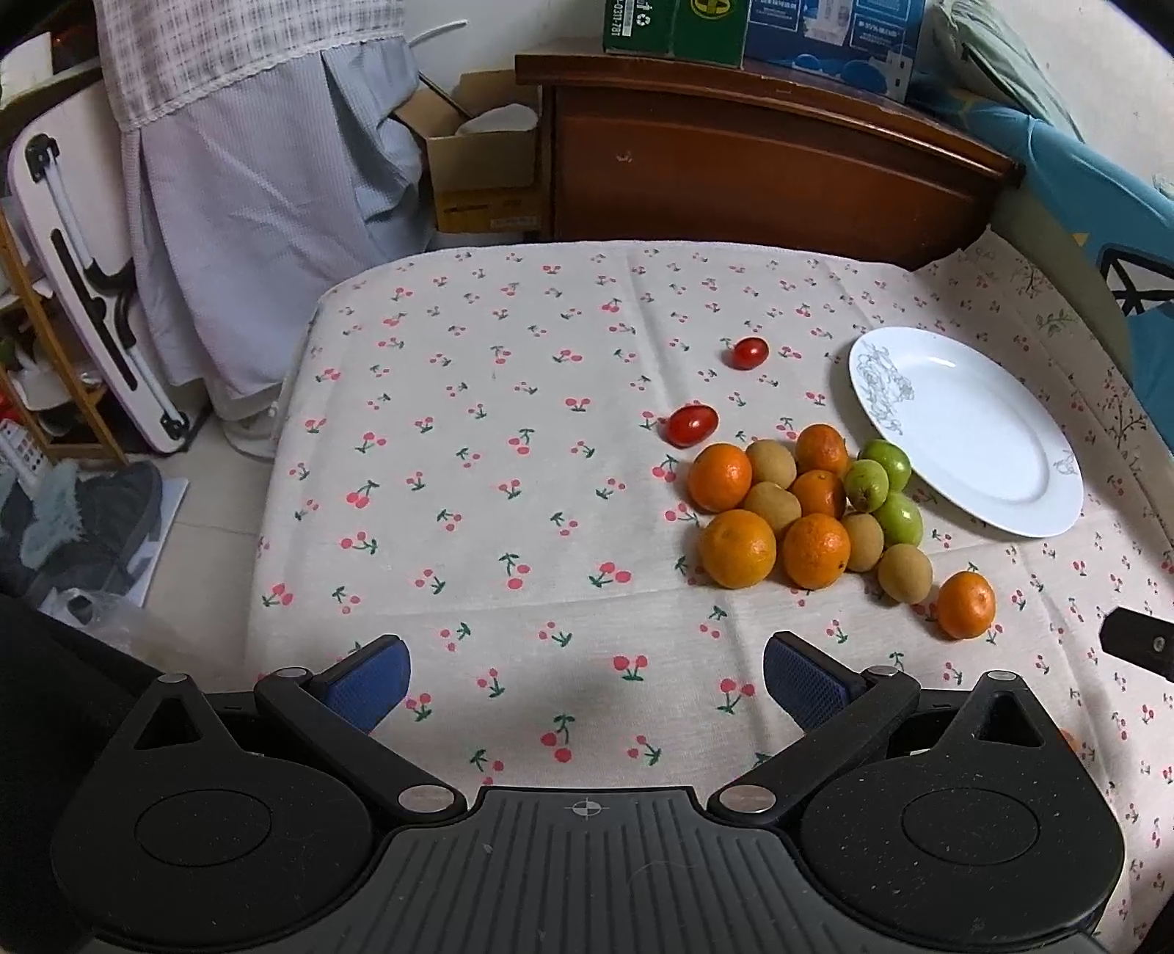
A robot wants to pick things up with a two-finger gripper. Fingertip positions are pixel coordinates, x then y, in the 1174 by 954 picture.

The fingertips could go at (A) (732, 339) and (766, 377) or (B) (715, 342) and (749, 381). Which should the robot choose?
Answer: A

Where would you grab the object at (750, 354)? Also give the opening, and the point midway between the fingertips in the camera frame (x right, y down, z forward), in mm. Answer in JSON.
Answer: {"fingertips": [[721, 359], [776, 353]], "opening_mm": 43, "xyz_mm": [105, -97, 337]}

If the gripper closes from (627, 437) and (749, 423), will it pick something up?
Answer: Yes

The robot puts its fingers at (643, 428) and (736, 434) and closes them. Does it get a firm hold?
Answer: Yes

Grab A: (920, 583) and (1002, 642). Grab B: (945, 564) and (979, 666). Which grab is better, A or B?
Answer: B

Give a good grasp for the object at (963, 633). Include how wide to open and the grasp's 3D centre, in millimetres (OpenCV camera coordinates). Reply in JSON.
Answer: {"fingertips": [[944, 570], [971, 660]], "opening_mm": 51, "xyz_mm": [183, 54, 223]}

